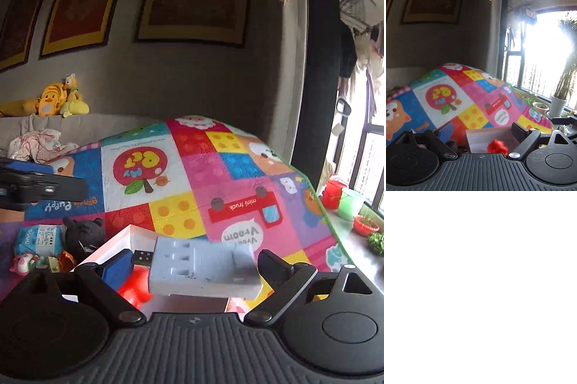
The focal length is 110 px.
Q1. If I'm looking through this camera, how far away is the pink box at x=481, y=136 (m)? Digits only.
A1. 0.353

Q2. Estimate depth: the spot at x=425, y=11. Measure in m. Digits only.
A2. 0.850

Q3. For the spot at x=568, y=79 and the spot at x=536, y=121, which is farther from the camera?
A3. spot at x=568, y=79

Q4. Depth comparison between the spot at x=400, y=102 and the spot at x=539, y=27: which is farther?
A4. spot at x=539, y=27

